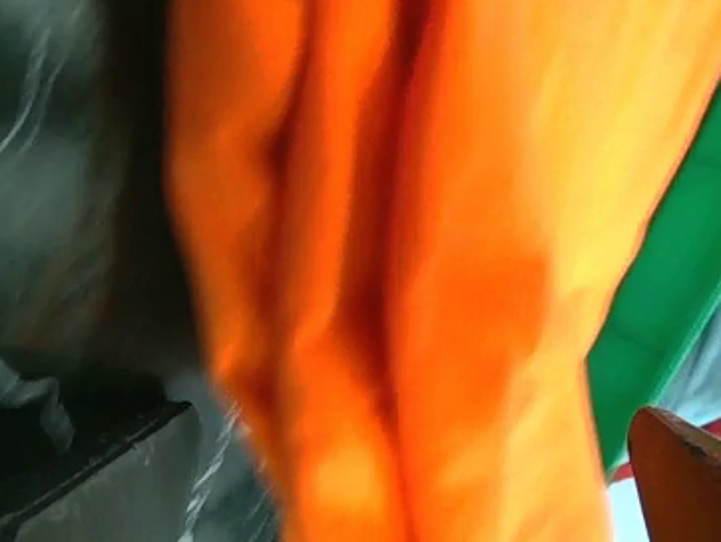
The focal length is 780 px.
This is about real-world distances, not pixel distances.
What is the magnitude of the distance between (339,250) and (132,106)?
34mm

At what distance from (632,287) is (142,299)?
439mm

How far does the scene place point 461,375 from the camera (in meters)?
0.125

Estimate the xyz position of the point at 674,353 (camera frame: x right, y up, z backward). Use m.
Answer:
(0.206, -0.054, -0.494)

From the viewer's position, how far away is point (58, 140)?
101 millimetres

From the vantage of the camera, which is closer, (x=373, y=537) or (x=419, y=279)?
(x=419, y=279)

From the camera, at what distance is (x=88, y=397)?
130 millimetres

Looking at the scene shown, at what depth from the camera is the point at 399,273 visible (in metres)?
0.116

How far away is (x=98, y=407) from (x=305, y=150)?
59 mm

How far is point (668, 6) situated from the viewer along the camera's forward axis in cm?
20.3

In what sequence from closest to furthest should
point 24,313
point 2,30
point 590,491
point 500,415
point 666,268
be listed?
point 2,30, point 24,313, point 500,415, point 590,491, point 666,268

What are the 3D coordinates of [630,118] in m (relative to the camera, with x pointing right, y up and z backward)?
(0.074, 0.042, -0.212)

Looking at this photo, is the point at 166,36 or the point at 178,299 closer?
the point at 166,36

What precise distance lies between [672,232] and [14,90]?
465 mm

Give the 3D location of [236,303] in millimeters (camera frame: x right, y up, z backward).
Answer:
(-19, -5, -119)

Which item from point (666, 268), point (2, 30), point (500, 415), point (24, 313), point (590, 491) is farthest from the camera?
point (666, 268)

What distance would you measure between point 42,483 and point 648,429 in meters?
0.099

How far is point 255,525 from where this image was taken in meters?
0.216

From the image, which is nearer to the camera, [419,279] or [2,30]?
[2,30]

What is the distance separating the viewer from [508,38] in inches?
4.50

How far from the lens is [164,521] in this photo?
135mm

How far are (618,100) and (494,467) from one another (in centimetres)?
10.9

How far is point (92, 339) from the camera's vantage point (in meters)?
0.123
